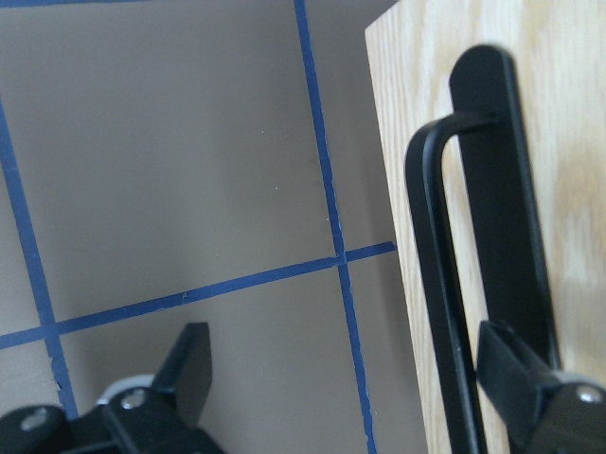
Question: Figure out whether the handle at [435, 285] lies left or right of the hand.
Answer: Compared with the jaws, the handle at [435, 285] is off to the right.

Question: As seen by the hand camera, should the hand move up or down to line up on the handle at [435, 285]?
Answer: Going by the hand-eye camera, the hand must shift toward the handle at [435, 285] up.

